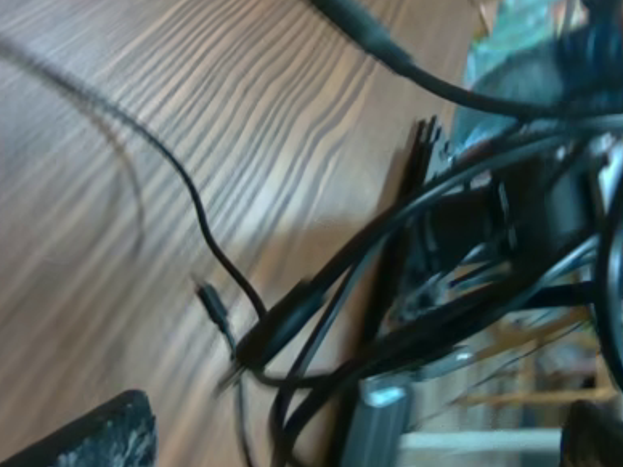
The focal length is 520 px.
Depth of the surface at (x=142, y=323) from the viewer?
around 24.3 centimetres
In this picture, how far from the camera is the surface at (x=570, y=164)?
around 34.1 centimetres
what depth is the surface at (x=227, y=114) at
around 31.4 centimetres
